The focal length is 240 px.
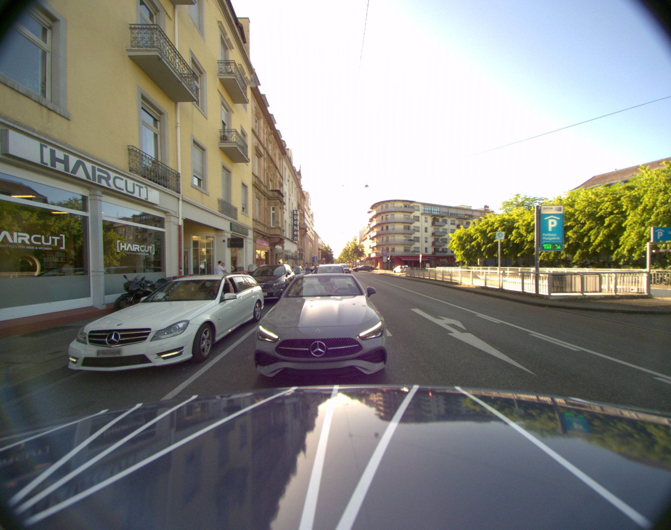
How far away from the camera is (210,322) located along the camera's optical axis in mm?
4224

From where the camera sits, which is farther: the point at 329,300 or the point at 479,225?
the point at 479,225

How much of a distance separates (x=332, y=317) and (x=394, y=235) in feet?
199

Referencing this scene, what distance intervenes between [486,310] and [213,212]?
13.5m

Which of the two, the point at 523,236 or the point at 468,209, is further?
the point at 468,209

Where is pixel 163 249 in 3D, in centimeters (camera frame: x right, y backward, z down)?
(-699, -952, -71)

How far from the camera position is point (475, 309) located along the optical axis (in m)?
8.66

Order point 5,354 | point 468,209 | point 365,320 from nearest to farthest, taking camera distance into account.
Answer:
point 365,320, point 5,354, point 468,209

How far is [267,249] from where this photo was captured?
74.4ft

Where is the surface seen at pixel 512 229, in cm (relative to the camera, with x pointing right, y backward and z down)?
(1972, -2636, -425)

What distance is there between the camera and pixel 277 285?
963cm

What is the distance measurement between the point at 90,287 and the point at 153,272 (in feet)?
13.6

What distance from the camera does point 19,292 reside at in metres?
5.17

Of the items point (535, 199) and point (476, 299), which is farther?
point (535, 199)

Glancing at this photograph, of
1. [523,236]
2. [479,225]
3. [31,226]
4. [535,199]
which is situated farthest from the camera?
[535,199]

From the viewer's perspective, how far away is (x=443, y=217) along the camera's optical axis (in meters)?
67.3

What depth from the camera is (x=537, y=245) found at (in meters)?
10.3

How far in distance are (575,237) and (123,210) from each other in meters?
28.7

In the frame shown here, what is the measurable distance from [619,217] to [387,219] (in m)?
45.4

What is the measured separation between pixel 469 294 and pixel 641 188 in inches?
569

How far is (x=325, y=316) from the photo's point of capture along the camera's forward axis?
350 centimetres

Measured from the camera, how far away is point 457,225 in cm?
6977

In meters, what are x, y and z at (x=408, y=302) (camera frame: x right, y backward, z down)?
(3.09, -10.15, 1.50)
